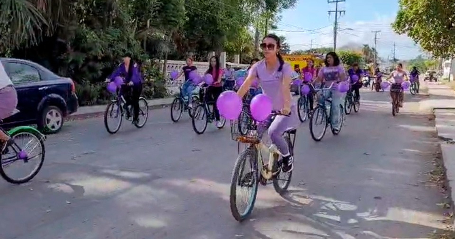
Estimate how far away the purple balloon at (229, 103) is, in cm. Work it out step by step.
Edge pixels: (229, 90), (229, 120)
Real size ≈ 28.9 cm
Size in pixels = 120 - 90 = 30 px
Focal length ≈ 510 px
Depth = focal length × real size / size in pixels = 510 × 28.9 / 30 = 491.3 cm
